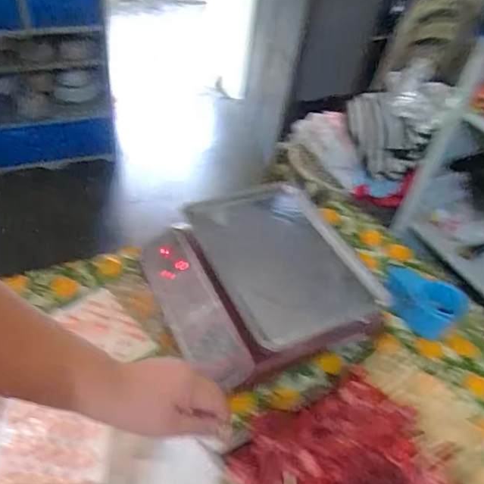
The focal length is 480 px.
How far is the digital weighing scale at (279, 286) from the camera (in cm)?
82.2
